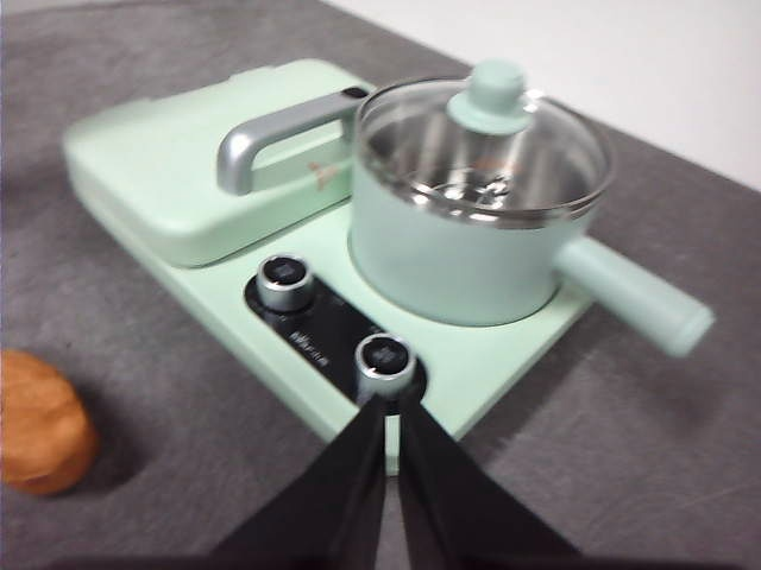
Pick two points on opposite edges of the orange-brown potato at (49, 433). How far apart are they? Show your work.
True span: about 6.7 cm
Edge pixels: (49, 366), (49, 493)
Span in the image = 493 - 366 = 127 px
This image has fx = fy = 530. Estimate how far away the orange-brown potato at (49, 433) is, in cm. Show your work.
Distance = focal length * true span / span in the image = 530 * 6.7 / 127 = 28.0 cm
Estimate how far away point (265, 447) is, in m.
0.32
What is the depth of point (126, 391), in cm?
34.0
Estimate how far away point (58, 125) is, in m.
0.55
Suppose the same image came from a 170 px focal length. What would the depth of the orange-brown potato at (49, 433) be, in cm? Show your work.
Distance = focal length * true span / span in the image = 170 * 6.7 / 127 = 9.0 cm
